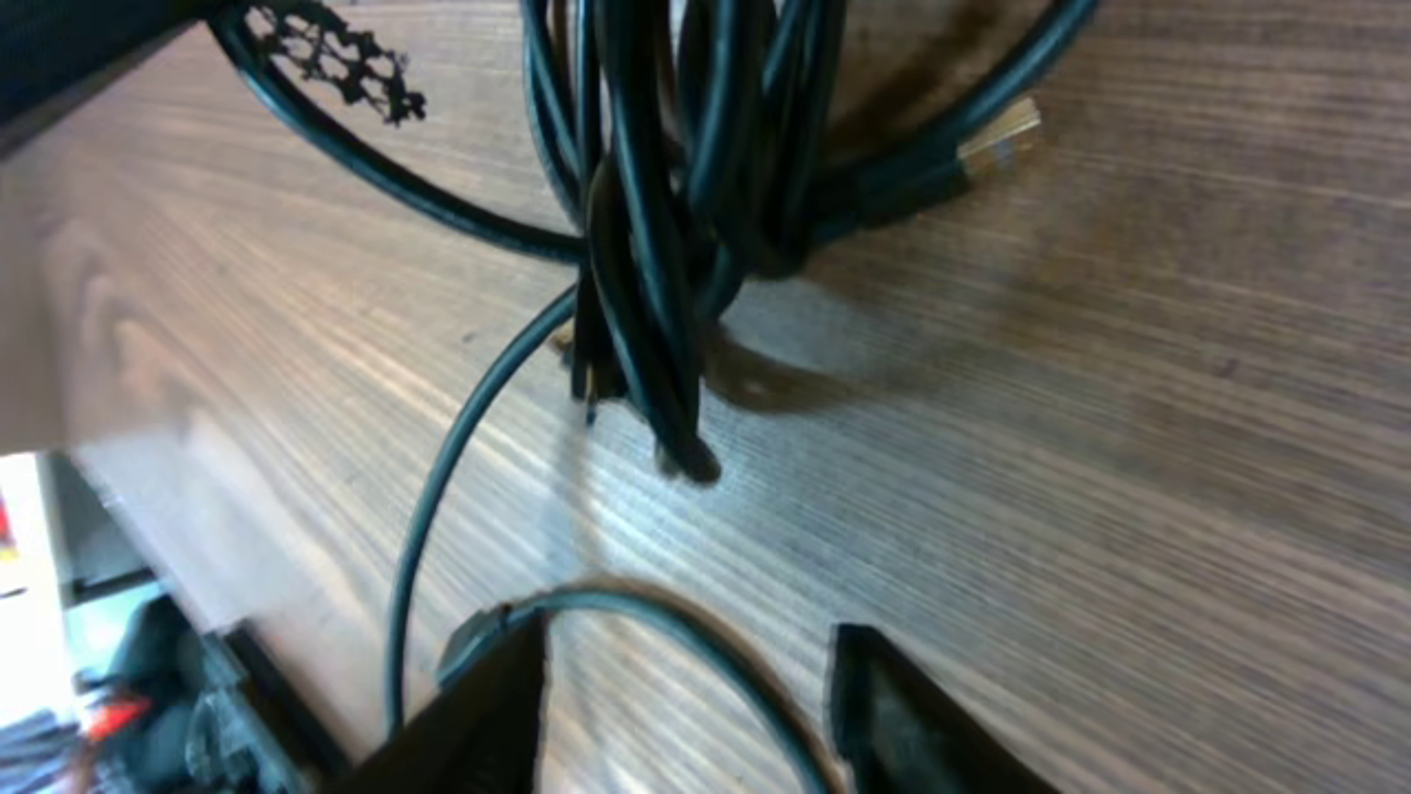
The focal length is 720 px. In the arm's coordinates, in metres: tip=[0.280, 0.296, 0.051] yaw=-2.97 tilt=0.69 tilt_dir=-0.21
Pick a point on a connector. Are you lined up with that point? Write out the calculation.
Connector: at (1010, 133)
Going straight down, the gripper lands at: (887, 523)
Gap right in the picture: about 0.018 m
Gap up in the picture: about 0.073 m
Picture right, in the arm's axes = (cos(yaw), sin(yaw)) = (cos(-2.97), sin(-2.97)) = (-0.985, -0.171)
Picture up, in the arm's axes = (-sin(yaw), cos(yaw)) = (0.171, -0.985)
Move = gap right * picture right + gap up * picture up = 0.018 * (-0.985, -0.171) + 0.073 * (0.171, -0.985) = (-0.005, -0.075) m
Target = tip + move = (0.280, 0.296) + (-0.005, -0.075) = (0.275, 0.221) m
Length of the move = sqrt((-0.005)^2 + (-0.075)^2) = 0.075 m
Lined up (within 0.02 m)? 0.075 >= 0.02, so no
